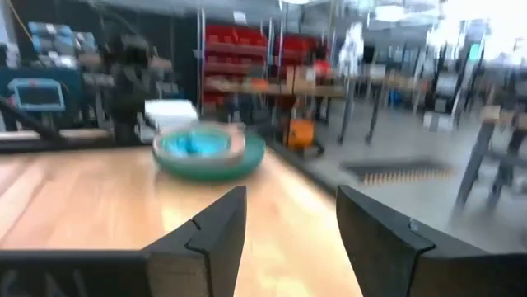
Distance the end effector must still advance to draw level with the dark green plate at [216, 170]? Roughly 0.361 m.
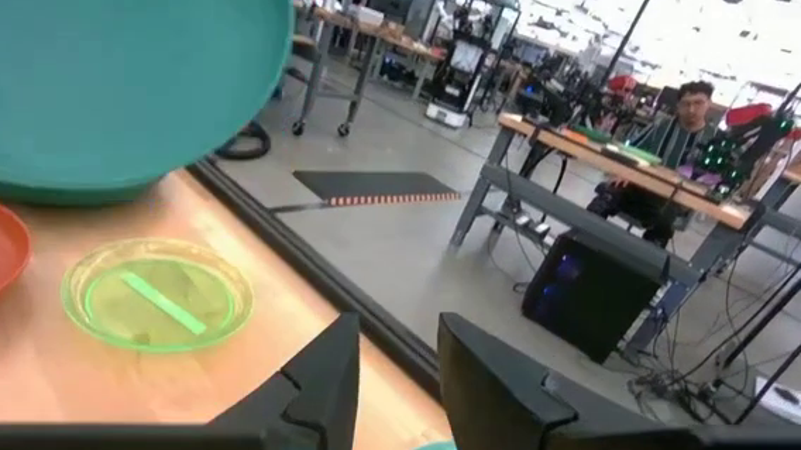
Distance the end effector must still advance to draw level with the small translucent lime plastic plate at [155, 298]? Roughly 0.265 m.
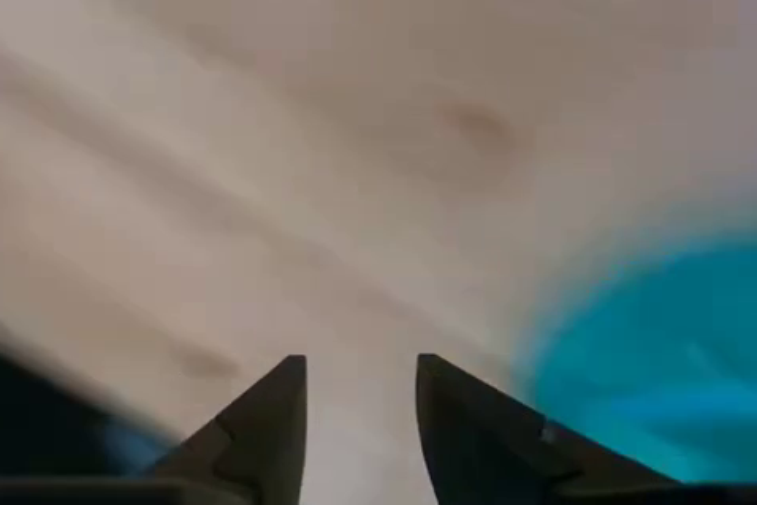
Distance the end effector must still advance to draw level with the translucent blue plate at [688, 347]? Roughly 0.071 m.
